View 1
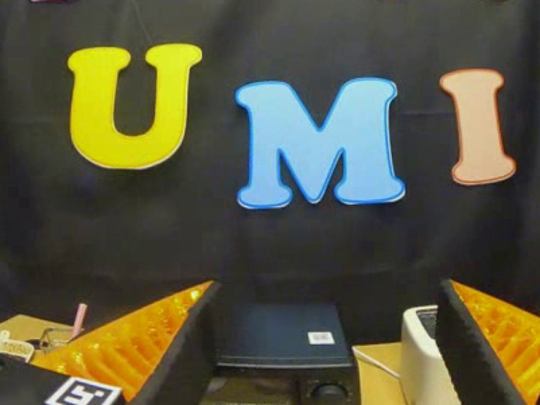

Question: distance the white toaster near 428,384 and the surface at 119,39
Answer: 37.6 in

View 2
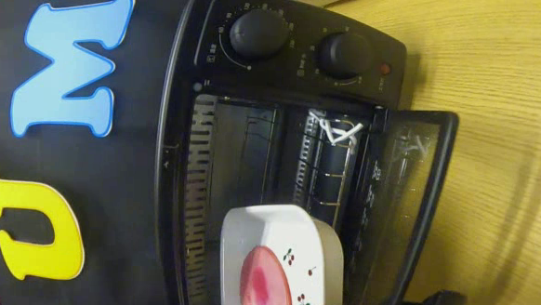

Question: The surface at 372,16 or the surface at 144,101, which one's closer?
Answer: The surface at 372,16

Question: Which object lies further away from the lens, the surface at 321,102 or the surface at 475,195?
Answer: The surface at 321,102

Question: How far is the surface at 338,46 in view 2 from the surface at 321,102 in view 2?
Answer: 1.9 in

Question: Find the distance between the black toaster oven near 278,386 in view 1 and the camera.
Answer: 18.4 in

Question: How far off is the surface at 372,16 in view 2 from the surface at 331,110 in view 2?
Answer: 6.6 in

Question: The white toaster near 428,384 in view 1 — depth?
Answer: 19.8 in

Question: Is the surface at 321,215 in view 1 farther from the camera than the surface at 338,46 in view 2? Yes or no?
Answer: Yes

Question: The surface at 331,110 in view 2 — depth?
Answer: 8.4 in

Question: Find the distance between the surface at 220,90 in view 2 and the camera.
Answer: 7.4 in

